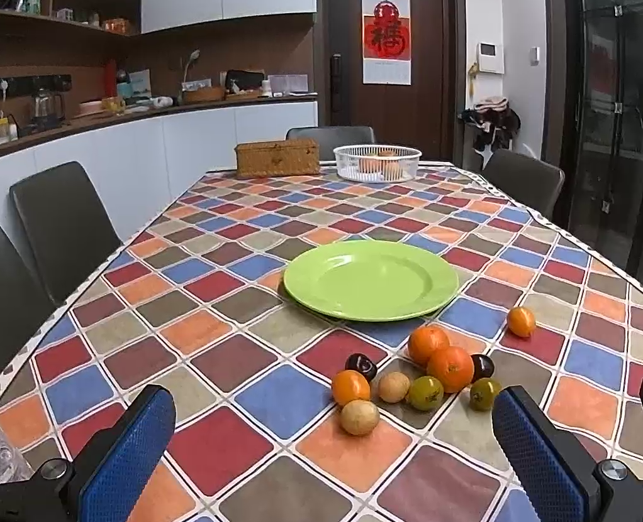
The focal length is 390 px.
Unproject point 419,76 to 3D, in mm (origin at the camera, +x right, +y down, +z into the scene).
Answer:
(669, -1295, 2420)

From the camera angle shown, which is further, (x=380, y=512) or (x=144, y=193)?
(x=144, y=193)

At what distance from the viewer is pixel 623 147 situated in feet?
4.454

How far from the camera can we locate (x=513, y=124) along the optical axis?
2.094m

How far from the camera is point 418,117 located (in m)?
2.541

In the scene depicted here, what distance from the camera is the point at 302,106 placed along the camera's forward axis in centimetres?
207.5

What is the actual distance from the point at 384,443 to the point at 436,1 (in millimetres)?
2862

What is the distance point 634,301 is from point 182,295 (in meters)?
0.651

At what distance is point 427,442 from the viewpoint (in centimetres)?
26.6

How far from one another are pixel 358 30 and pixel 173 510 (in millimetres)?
2728

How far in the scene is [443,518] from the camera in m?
0.203

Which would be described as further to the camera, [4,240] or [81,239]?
[81,239]

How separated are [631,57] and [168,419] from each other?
204.6 cm

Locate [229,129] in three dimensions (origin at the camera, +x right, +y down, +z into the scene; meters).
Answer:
(-0.525, -0.755, 2.089)

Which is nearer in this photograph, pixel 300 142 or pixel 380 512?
pixel 380 512

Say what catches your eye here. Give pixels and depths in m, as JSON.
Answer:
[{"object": "wicker box", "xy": [276, 158], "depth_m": 1.145}, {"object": "empty green plate", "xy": [370, 279], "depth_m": 0.510}, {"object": "white basket", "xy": [377, 162], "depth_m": 1.012}]

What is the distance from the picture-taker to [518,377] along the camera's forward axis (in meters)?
0.323

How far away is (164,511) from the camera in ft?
0.690
